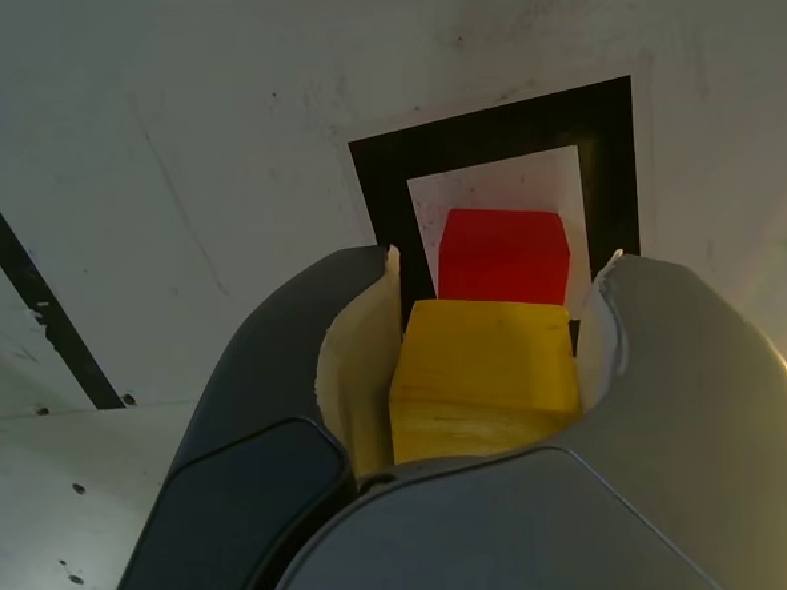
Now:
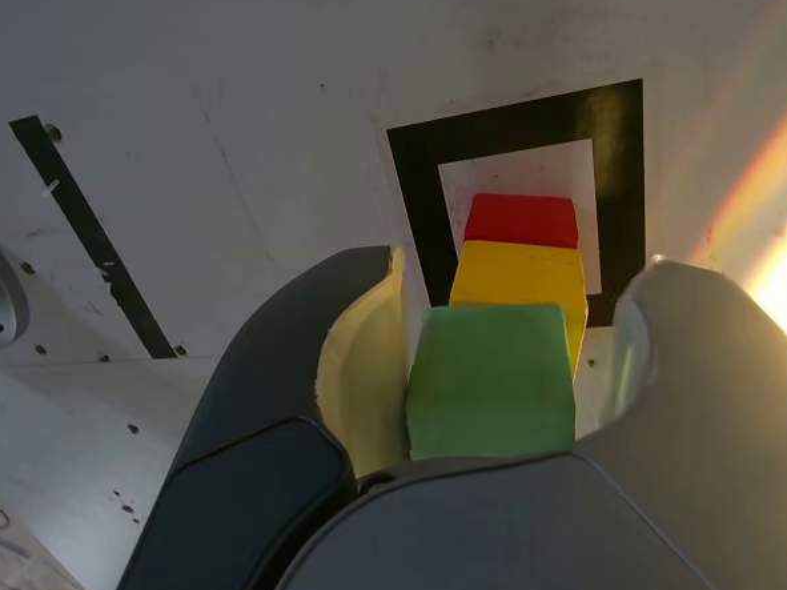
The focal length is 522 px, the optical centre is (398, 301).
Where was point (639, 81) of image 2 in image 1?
[627, 79]
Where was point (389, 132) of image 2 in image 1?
[351, 145]
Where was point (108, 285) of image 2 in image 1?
[43, 328]
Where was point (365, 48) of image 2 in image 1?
[319, 51]
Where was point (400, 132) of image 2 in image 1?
[363, 145]
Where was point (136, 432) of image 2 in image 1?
[82, 492]
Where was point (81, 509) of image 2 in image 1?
[23, 583]
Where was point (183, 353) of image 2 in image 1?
[131, 402]
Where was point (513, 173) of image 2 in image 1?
[491, 186]
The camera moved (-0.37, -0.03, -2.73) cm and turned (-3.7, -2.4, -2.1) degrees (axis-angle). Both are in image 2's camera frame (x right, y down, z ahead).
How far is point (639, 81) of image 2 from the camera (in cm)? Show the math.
Same point in image 1: (627, 79)
Lens distortion: small
With the camera's turn undone = (627, 79) rotated by (3.7, 2.4, 2.1) degrees = (670, 42)
Shift in y = 42 − 81 = -39 px
Pixels from centre = 42 − 301 = -259 px
Depth = (focal length × move down − pixels from centre × move ahead) / shift = (522 × (-0.03) − (-259) × (-2.73)) / (-39) = (-15.66 − 707.07) / (-39) = -722.73 / (-39) = 18.5 cm
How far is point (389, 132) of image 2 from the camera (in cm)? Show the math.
Same point in image 1: (351, 145)
Lens distortion: small
With the camera's turn undone = (351, 145) rotated by (3.7, 2.4, 2.1) degrees = (379, 107)
Shift in y = 107 − 132 = -25 px
Pixels from centre = 107 − 301 = -194 px
Depth = (focal length × move down − pixels from centre × move ahead) / shift = (522 × (-0.03) − (-194) × (-2.73)) / (-25) = (-15.66 − 529.62) / (-25) = -545.28 / (-25) = 21.8 cm
